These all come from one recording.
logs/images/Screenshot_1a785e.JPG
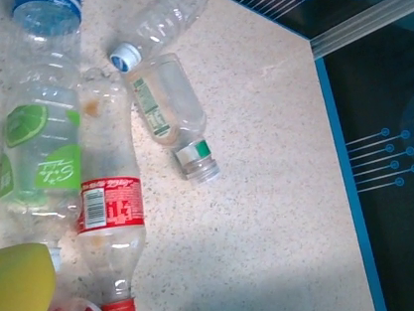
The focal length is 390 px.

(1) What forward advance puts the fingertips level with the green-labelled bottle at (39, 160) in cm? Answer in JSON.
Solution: {"value_cm": 19.6}
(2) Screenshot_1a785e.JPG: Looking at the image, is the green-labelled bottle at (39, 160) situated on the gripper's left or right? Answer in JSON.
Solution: {"value": "left"}
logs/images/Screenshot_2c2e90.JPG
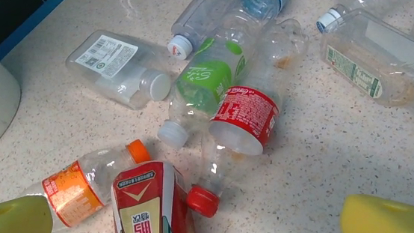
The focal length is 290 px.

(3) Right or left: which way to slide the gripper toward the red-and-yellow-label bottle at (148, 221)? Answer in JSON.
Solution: {"value": "left"}
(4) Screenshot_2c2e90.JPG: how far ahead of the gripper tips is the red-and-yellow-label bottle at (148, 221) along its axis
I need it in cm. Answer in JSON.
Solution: {"value_cm": 10.5}
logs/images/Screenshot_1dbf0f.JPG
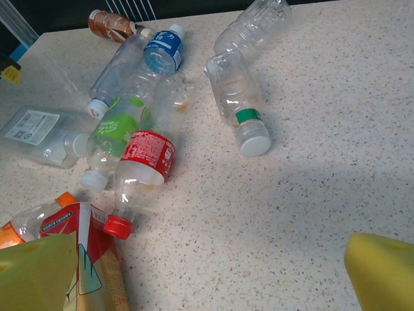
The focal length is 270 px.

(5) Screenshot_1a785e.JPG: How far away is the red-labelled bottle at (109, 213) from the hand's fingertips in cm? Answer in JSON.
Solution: {"value_cm": 28.0}
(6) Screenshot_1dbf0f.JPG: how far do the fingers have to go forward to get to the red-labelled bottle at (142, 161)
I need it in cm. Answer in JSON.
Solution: {"value_cm": 21.3}
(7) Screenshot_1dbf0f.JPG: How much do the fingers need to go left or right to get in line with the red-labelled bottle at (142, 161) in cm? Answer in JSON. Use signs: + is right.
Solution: {"right_cm": -7.6}
